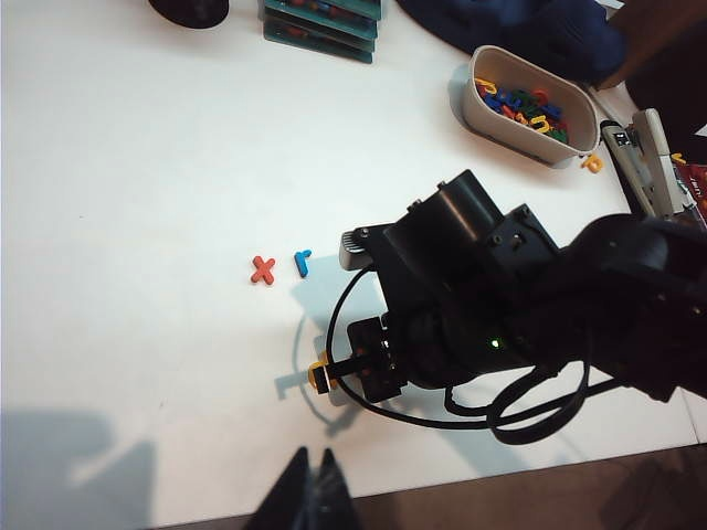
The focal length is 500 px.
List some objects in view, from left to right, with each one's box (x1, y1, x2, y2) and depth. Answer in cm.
- red letter x: [251, 256, 275, 285]; 44.7 cm
- teal plastic tray: [264, 17, 372, 64]; 56.4 cm
- dark blue cloth: [398, 0, 625, 82]; 63.3 cm
- beige plastic container: [462, 45, 600, 165]; 64.0 cm
- gray stapler: [601, 108, 707, 230]; 70.3 cm

